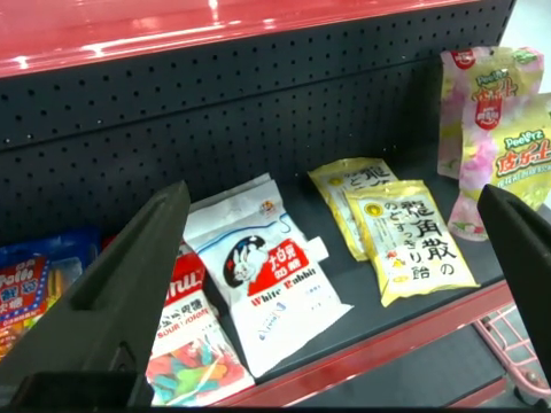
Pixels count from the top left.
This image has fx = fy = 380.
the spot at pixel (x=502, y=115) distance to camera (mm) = 432
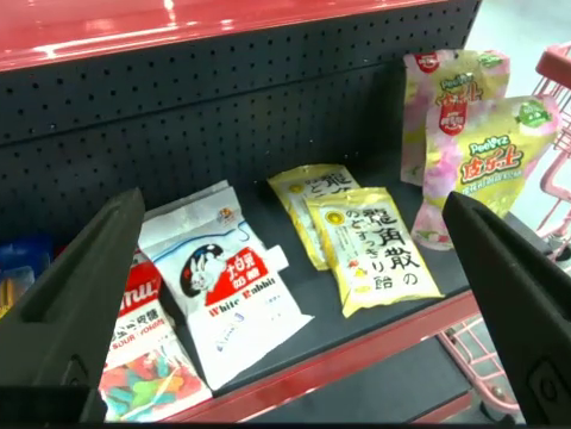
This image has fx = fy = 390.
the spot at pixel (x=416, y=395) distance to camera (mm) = 797
